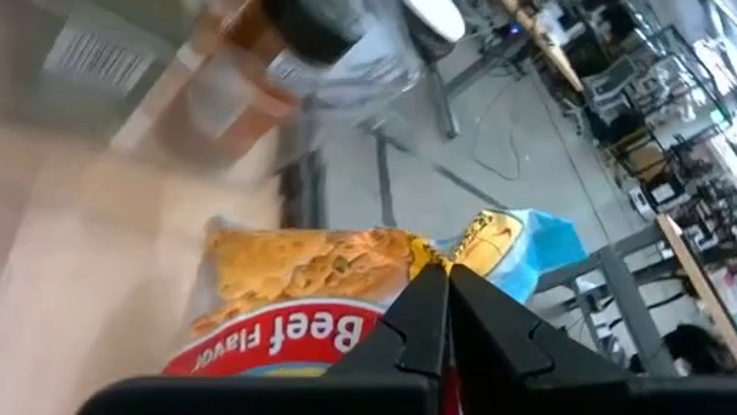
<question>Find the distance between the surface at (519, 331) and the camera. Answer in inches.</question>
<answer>2.7</answer>
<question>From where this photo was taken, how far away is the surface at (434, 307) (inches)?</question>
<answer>3.1</answer>
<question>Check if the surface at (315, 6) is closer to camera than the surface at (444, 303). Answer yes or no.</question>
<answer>No</answer>
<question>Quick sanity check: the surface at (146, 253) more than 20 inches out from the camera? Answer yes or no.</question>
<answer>No</answer>
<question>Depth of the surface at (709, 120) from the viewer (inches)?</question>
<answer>142.9</answer>
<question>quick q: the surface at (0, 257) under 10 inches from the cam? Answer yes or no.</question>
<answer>Yes</answer>
